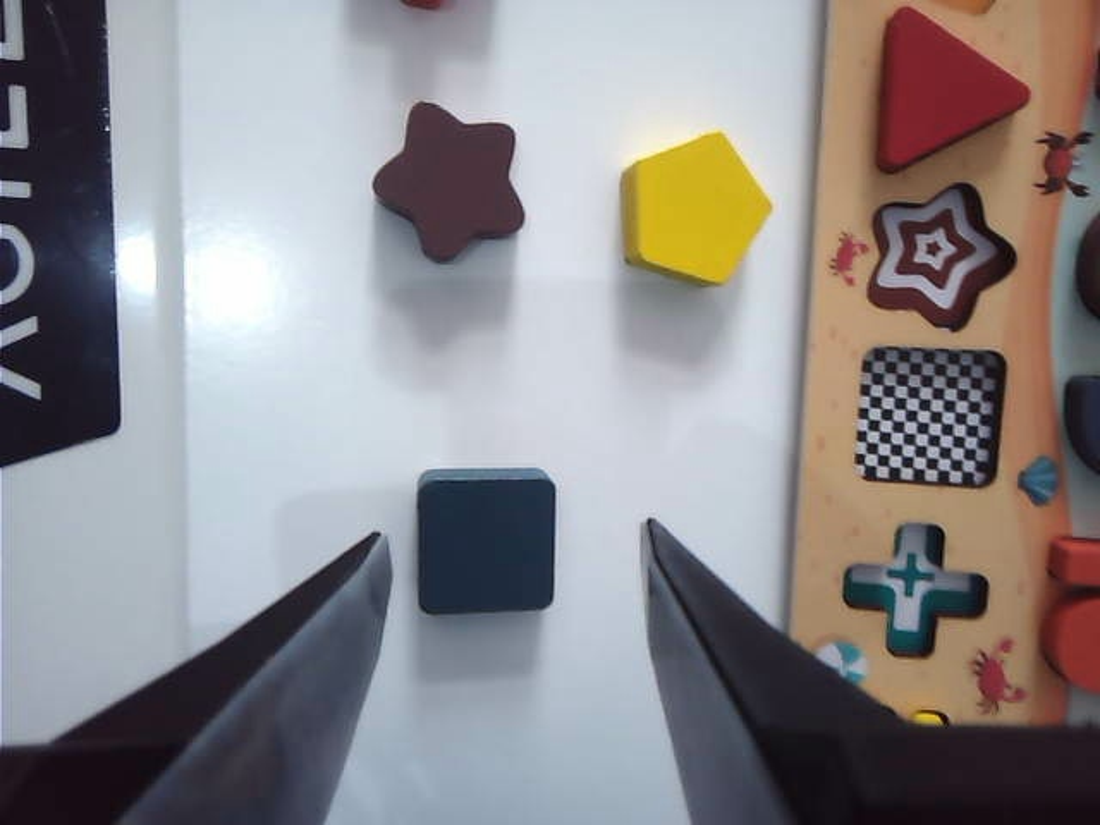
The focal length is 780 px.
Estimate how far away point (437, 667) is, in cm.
20.8
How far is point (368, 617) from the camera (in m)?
0.10
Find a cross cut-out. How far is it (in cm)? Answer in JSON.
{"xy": [915, 590], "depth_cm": 21.6}
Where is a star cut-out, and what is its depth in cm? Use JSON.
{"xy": [932, 256], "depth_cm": 20.4}
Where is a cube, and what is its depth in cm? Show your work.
Location: (485, 542)
Edge pixels: (486, 468), (486, 612)
Size in pixels = 612 - 468 = 144 px
Actual size ≈ 3.6 cm
Distance = focal length × actual size / size in pixels = 780 × 3.6 / 144 = 19.5 cm
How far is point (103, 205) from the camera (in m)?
0.18
